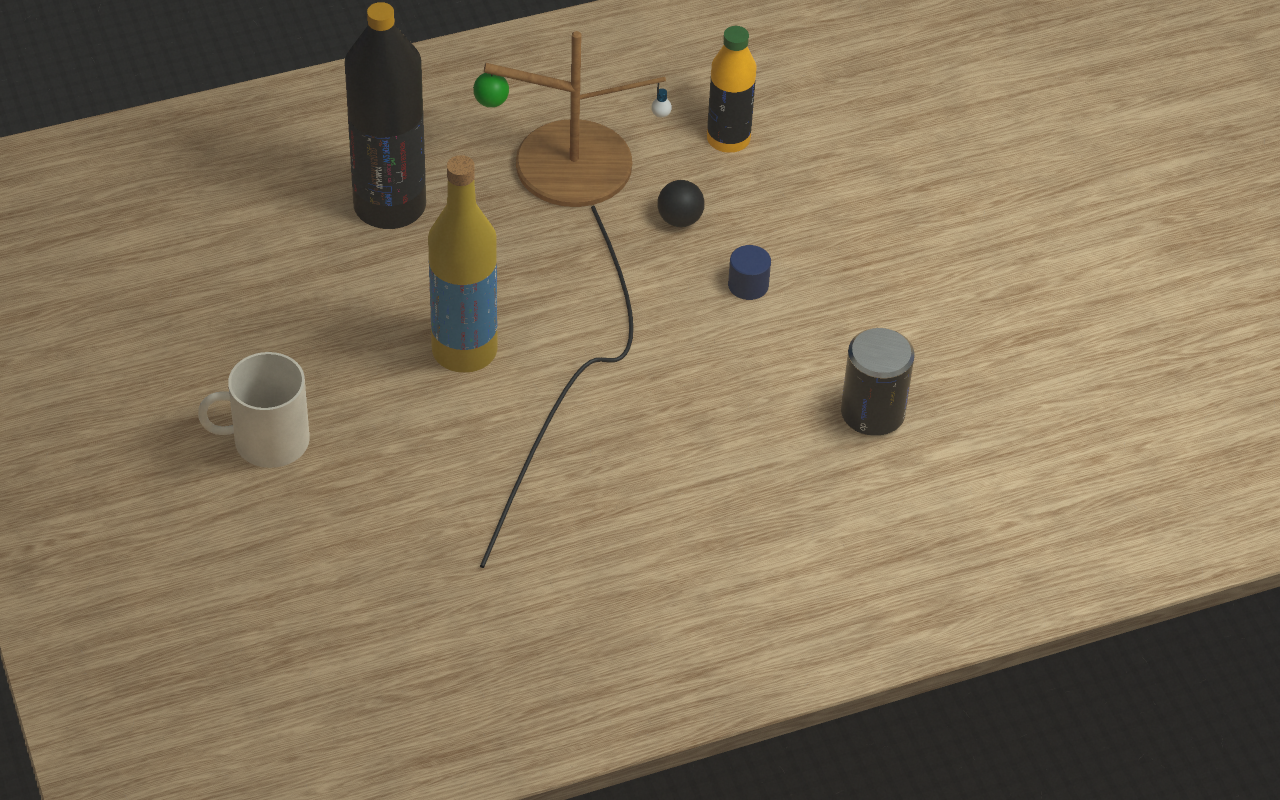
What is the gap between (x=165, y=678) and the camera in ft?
10.398

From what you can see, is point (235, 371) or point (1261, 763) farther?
point (1261, 763)

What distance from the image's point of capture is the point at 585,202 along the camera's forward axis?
3620mm

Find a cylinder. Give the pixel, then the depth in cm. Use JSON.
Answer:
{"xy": [749, 272], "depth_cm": 350.5}

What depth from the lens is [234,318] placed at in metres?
3.496

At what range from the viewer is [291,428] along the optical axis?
3318mm

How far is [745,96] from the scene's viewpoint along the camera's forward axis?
3627 mm

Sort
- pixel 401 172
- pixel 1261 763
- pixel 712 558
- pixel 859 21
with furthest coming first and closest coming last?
pixel 1261 763 → pixel 859 21 → pixel 401 172 → pixel 712 558

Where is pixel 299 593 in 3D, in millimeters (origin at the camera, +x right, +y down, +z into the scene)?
(-368, 209, 3246)

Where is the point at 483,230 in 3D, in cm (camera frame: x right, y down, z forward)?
(-17.2, -18.7, 330.9)

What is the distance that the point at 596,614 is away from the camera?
3.240 metres

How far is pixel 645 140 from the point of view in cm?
370.4

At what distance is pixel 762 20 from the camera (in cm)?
384.9

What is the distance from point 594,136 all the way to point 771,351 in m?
0.392

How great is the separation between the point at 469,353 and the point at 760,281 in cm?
35.7

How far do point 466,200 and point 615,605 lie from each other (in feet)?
1.538

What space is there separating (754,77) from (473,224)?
0.496 m

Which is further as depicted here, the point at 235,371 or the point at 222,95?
the point at 222,95

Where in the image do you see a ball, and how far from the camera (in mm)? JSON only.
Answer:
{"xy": [681, 203], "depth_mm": 3569}
